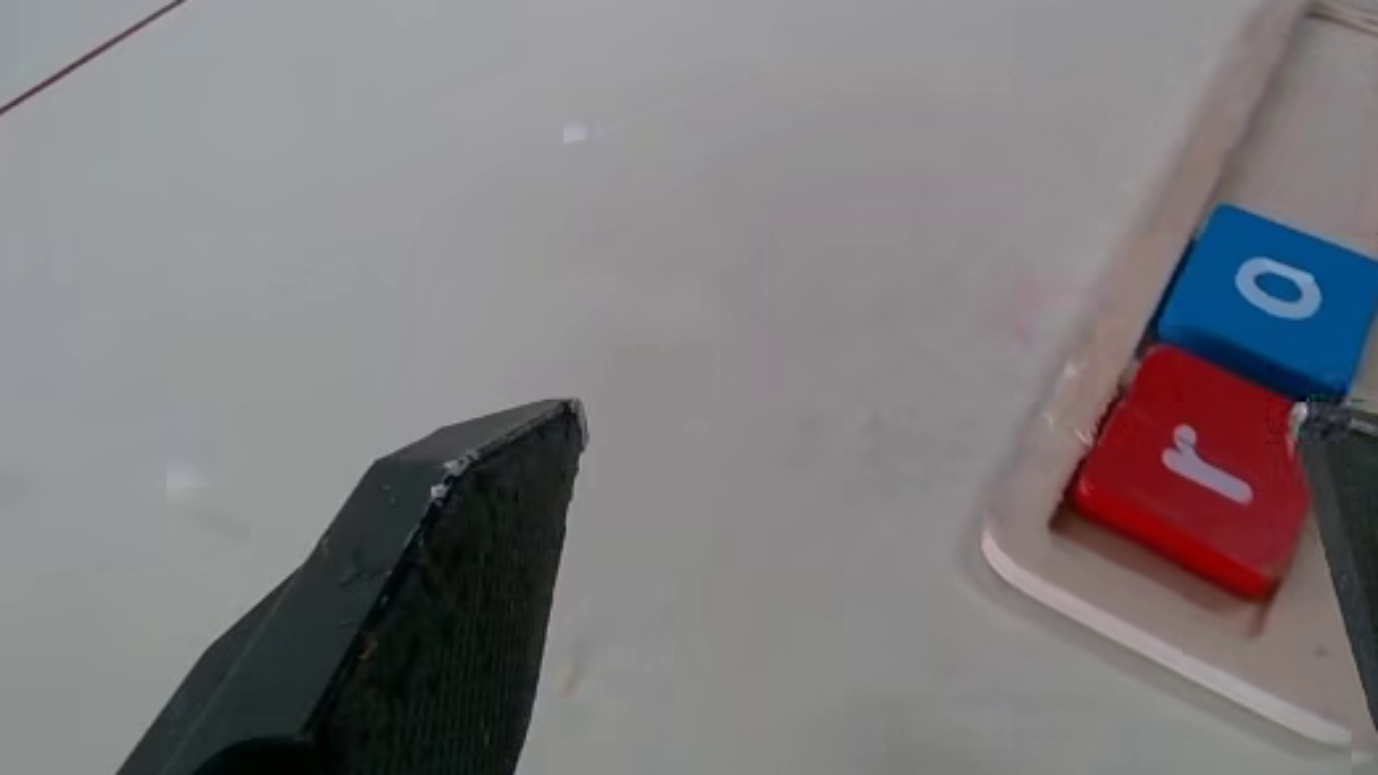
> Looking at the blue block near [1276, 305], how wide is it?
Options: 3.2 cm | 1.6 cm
3.2 cm
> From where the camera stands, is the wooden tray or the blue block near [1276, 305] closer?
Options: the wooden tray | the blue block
the blue block
